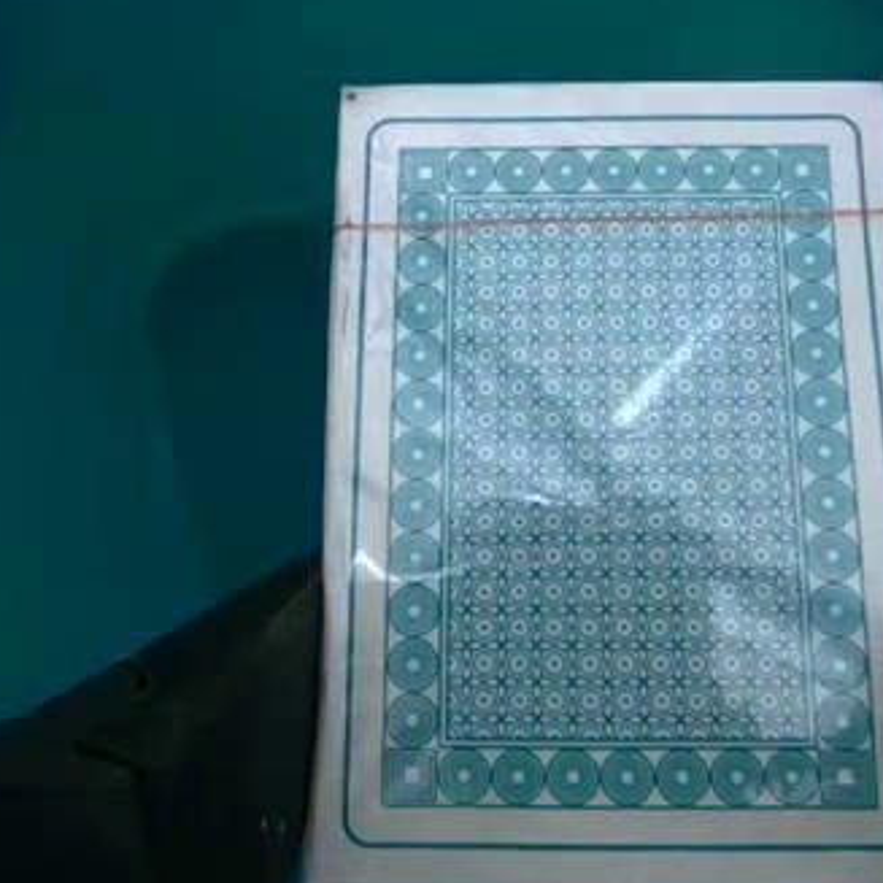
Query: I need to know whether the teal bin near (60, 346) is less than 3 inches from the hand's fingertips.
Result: No.
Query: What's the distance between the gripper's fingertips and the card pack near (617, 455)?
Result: 2.1 centimeters.
